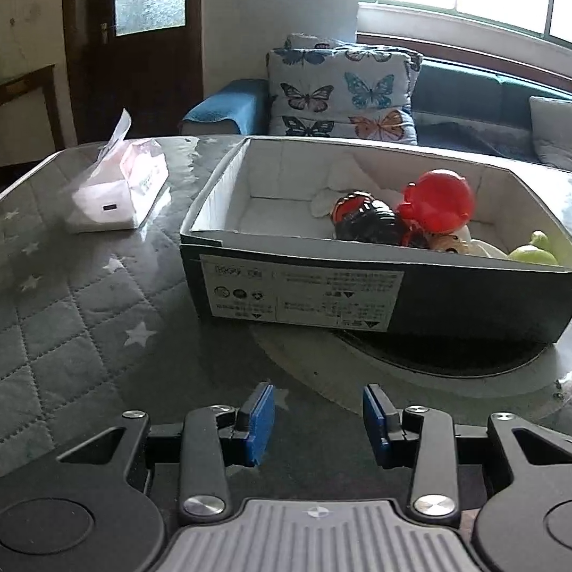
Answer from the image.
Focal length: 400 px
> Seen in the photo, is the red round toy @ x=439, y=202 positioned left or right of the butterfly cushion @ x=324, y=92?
right
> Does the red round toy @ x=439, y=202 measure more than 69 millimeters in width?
no
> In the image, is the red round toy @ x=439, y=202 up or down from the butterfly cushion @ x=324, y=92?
down
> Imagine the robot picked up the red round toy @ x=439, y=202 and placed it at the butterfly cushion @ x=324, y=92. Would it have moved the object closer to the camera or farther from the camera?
farther
